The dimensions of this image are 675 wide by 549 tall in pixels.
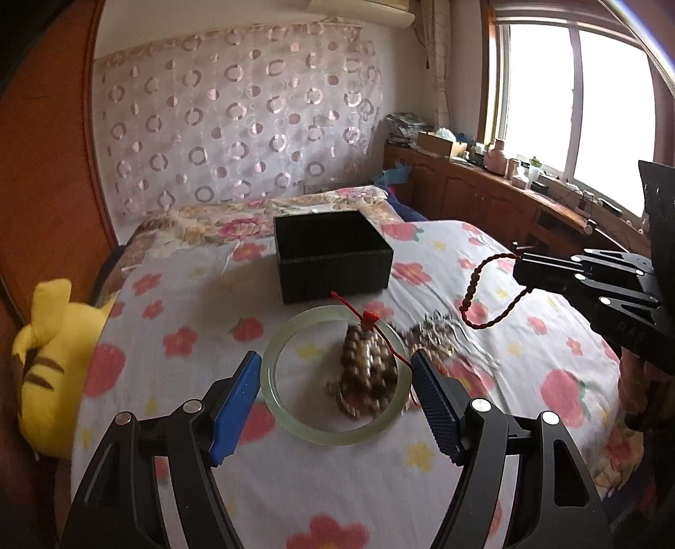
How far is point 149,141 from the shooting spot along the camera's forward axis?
1318mm

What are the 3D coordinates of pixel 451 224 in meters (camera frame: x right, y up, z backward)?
(0.241, 0.132, -0.499)

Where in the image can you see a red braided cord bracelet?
(472, 291)

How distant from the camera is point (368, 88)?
1684 millimetres

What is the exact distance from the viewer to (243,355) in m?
0.230

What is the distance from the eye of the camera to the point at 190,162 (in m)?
1.568

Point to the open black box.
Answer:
(333, 256)

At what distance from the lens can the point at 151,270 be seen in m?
0.338

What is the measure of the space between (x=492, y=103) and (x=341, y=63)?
1209mm

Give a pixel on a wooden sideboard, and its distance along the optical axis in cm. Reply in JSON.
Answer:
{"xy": [498, 199], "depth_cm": 121.2}

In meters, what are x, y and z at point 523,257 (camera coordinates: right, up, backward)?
(0.126, 0.020, -0.142)

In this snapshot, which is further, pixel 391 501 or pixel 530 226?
pixel 530 226

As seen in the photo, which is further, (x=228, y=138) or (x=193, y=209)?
(x=228, y=138)

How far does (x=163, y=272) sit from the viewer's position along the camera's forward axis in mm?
336

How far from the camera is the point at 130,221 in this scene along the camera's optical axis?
1.574m

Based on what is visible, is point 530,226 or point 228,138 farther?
point 228,138

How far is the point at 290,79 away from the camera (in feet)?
4.801

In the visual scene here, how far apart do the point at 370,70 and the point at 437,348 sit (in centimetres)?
230.3

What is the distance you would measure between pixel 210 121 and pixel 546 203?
7.242ft

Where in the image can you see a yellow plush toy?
(47,376)

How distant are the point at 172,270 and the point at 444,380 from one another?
390 mm

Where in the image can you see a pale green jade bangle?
(304, 429)
